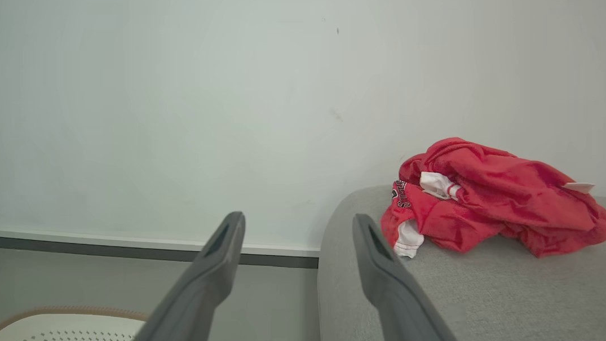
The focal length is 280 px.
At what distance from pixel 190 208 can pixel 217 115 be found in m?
0.26

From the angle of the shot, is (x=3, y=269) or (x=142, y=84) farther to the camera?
(x=3, y=269)

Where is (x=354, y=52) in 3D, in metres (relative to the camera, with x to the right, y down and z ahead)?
(0.100, -0.230, 0.568)

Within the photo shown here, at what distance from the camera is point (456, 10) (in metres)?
0.54

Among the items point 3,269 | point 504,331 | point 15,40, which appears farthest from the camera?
point 3,269

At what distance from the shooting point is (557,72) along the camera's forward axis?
1.868ft

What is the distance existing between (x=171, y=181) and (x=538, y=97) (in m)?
0.85

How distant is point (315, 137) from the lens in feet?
2.08

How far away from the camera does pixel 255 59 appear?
574mm

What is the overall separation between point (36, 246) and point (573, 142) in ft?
4.68

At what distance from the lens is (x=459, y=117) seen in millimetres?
612

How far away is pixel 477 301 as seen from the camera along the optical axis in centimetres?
25.9

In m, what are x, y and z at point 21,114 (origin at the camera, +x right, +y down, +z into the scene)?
(-0.637, -0.130, 0.612)

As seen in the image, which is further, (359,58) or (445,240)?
(359,58)

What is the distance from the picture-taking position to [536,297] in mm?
255

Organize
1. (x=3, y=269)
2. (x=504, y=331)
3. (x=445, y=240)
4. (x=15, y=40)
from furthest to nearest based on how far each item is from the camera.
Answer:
(x=3, y=269), (x=15, y=40), (x=445, y=240), (x=504, y=331)

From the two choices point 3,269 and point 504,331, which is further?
point 3,269

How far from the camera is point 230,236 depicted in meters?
0.09

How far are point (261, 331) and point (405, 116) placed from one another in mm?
571

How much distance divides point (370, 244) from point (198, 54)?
0.59 meters

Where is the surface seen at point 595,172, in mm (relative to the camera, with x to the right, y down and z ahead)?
(718, 0, 649)

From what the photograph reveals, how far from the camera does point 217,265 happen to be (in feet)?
0.26

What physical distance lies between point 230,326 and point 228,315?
1.25 inches
